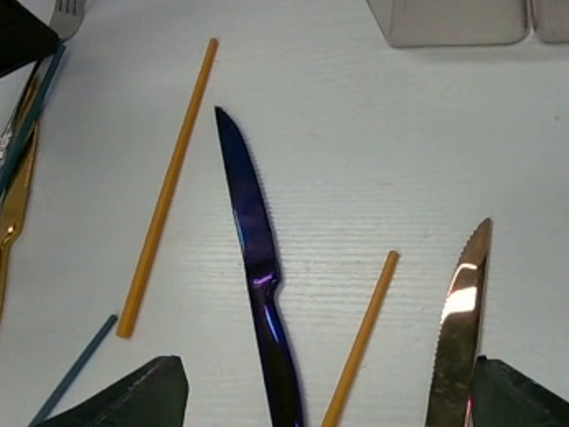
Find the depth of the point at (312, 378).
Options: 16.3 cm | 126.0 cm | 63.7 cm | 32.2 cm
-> 32.2 cm
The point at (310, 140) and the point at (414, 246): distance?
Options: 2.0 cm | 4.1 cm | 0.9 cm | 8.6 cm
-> 8.6 cm
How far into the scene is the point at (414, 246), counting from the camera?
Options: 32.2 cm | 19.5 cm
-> 32.2 cm
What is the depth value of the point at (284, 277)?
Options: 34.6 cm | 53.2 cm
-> 34.6 cm
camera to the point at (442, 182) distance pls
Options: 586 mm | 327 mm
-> 327 mm
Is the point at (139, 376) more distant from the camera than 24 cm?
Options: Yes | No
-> No
